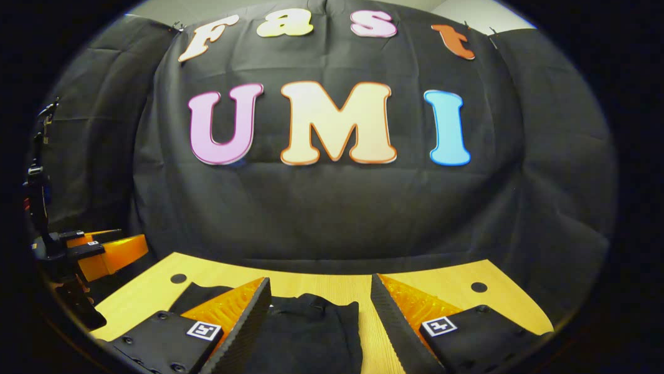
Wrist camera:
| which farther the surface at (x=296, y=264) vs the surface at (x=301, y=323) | the surface at (x=296, y=264) |
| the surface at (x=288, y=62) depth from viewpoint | 0.570 m |
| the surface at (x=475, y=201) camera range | 0.600 m |
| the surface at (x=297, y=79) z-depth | 0.573 m |
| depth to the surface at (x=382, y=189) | 0.592 m |
